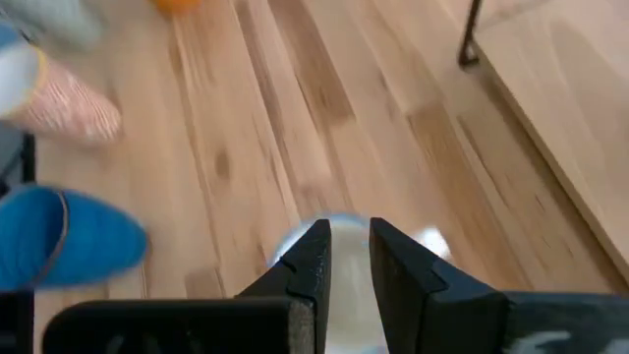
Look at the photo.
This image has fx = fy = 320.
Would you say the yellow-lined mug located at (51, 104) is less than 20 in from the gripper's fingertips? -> yes
